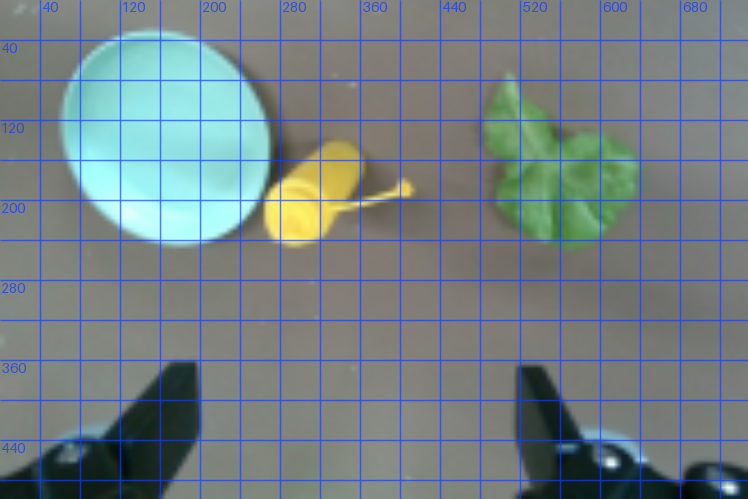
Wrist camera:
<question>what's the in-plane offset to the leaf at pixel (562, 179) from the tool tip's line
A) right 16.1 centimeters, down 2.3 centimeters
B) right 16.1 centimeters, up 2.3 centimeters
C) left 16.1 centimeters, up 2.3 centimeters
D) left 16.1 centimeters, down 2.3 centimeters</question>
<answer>B</answer>
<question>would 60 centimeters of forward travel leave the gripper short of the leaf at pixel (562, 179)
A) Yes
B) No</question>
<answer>B</answer>
